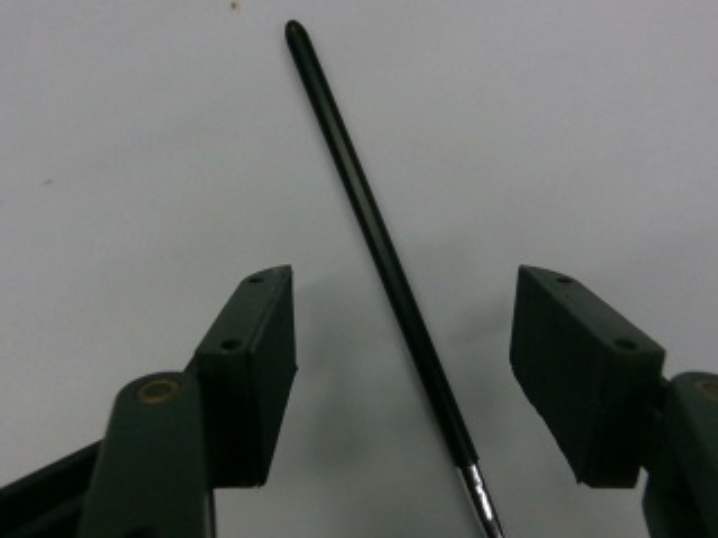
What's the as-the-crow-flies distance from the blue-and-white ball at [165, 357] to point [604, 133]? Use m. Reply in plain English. This photo doesn't show any blue-and-white ball.
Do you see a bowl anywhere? No
From the camera, how far is the thin black brush? Use m. Reply in plain English. About 0.124 meters from the camera.
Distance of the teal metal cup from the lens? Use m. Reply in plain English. No teal metal cup in view, so I can't say.
